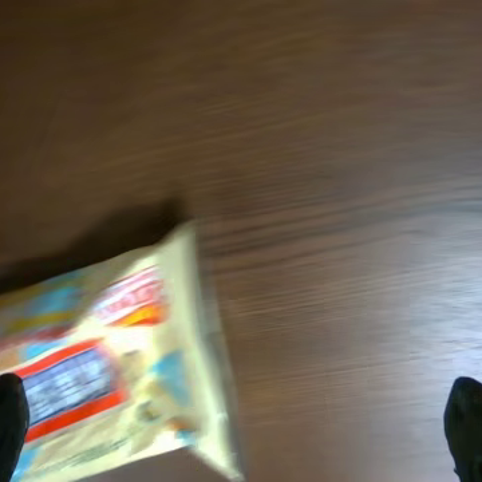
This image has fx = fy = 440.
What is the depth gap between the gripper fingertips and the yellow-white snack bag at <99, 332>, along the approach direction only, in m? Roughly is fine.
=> 0.10
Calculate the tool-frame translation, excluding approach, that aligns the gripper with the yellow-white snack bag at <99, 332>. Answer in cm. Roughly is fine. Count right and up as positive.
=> -7, -6
